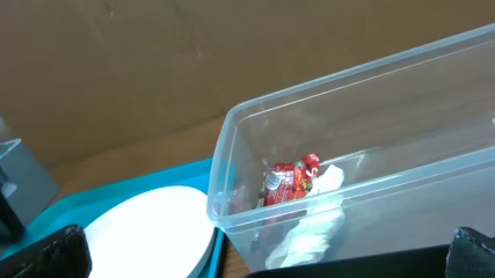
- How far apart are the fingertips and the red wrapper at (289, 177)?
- Around 30.3 cm to the red wrapper at (289, 177).
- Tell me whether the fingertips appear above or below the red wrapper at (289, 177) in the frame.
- The fingertips appear below the red wrapper at (289, 177) in the frame.
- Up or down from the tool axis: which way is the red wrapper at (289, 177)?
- Move the gripper down.
